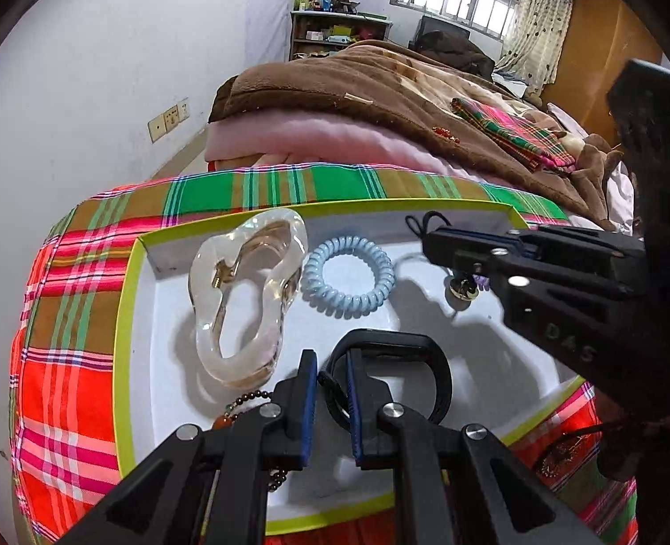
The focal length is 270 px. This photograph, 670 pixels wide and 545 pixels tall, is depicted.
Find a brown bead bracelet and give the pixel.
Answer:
(245,401)

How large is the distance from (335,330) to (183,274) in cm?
10.1

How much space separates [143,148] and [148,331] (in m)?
0.98

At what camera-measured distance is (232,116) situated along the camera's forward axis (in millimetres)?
329

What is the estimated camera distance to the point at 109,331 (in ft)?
0.40

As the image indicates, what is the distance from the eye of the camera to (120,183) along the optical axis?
68.2cm

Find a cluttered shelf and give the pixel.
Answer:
[334,30]

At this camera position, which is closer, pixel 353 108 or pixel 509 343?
pixel 509 343

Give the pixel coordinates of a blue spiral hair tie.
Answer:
(349, 273)

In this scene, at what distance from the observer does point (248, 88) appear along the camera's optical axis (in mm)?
318

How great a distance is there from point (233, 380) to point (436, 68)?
1136 mm

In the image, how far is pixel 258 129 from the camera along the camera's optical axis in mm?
332

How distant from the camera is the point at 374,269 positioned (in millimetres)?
168

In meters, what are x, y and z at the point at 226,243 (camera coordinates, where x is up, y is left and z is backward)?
(0.014, 0.051, -0.121)

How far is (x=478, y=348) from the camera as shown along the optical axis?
14.7 cm

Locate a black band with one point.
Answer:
[404, 372]

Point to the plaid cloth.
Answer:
(68, 336)

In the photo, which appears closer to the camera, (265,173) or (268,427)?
(268,427)

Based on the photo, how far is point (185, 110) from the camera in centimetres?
88.0

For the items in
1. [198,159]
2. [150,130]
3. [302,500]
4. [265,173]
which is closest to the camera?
[302,500]

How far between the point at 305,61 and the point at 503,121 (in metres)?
0.55

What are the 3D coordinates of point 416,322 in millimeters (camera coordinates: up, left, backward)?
(-29, -47, -152)
